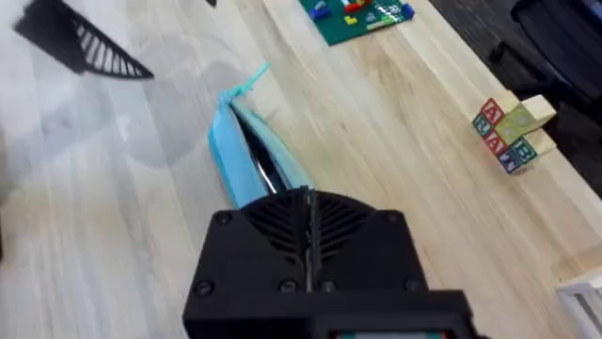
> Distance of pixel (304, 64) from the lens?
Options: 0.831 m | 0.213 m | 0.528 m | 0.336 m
0.528 m
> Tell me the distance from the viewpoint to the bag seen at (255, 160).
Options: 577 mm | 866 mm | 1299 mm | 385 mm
385 mm
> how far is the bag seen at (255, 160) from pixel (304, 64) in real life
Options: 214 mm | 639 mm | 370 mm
214 mm
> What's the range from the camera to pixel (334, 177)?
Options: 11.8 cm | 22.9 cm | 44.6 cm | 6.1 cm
44.6 cm
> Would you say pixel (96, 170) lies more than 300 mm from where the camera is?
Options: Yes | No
Yes
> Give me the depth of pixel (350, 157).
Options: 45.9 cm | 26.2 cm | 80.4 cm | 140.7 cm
45.9 cm
